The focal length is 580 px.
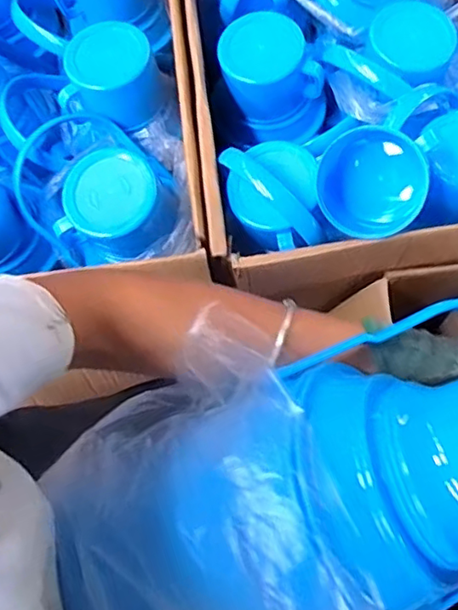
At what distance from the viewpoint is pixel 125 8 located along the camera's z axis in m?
0.791

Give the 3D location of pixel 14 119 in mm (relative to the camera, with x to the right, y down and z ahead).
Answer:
(-272, -237, 744)

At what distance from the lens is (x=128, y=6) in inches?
31.06

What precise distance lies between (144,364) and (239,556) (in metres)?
0.154

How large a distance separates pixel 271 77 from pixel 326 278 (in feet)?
0.788

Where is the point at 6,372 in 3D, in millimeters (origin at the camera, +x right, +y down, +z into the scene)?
(-110, 33, 298)

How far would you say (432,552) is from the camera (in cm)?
29.9

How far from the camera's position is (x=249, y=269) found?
0.565 m

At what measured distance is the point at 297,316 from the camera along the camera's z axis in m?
0.397

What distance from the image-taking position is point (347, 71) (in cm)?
67.0

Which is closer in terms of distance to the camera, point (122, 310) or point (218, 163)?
point (122, 310)

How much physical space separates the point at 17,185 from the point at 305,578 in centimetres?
56.0

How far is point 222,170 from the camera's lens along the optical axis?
1.988 feet

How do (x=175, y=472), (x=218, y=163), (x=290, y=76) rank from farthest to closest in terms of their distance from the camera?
(x=290, y=76) → (x=218, y=163) → (x=175, y=472)

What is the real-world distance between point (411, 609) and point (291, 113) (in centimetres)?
58.0

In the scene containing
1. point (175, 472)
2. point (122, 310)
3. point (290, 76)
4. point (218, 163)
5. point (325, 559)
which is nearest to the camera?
point (325, 559)

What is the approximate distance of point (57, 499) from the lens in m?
0.408

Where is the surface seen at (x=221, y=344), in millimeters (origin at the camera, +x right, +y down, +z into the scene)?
(-4, 24, 348)

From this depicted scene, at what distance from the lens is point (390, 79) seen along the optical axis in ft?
2.095

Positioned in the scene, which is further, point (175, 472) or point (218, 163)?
point (218, 163)

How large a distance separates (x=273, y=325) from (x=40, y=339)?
6.09 inches

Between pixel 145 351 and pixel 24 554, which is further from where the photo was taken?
pixel 145 351

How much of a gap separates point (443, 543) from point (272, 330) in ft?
0.541
